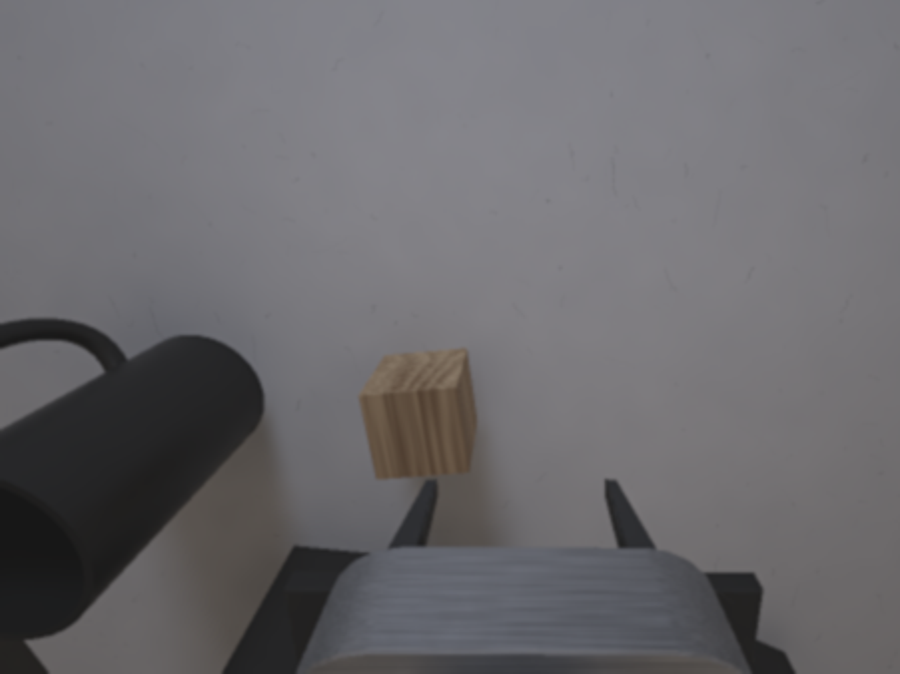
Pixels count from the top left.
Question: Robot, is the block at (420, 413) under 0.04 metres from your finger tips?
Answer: No

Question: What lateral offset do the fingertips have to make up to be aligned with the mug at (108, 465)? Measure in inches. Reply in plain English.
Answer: The lateral move that lines the hand up with the mug at (108, 465) is 6 inches left.

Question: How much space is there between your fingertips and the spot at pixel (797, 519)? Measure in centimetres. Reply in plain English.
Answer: From the fingertips, the distance to the spot at pixel (797, 519) comes to 20 centimetres.

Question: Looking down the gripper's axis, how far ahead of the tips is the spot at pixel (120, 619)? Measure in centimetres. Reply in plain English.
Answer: For the fingertips to be even with the spot at pixel (120, 619), the arm must advance 9 centimetres.

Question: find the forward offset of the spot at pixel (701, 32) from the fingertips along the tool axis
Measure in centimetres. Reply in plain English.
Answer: Measured along the approach axis, the fingertips are short of the spot at pixel (701, 32) by 8 centimetres.

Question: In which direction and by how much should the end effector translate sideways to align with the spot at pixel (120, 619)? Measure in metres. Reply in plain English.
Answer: To line the gripper up with the spot at pixel (120, 619), it needs to move 0.25 metres left.

